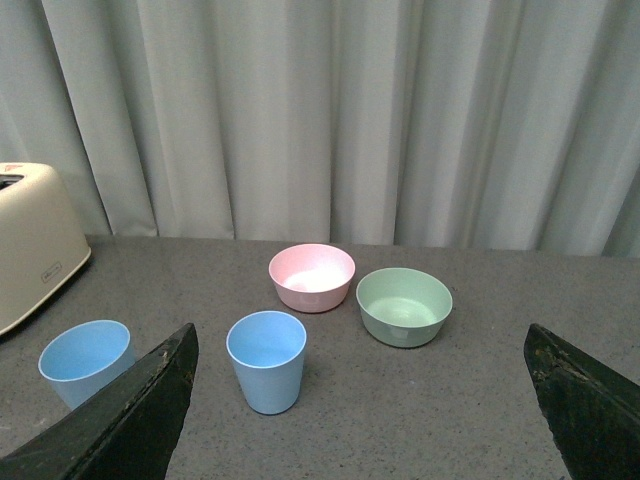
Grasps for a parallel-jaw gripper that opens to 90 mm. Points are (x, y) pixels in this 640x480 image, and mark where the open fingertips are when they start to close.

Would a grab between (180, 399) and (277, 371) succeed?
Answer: No

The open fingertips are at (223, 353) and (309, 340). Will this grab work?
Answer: Yes

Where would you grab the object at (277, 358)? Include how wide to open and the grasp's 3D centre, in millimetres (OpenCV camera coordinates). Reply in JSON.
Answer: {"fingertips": [[222, 362], [313, 351]], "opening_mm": 90, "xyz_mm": [-52, 112, 396]}

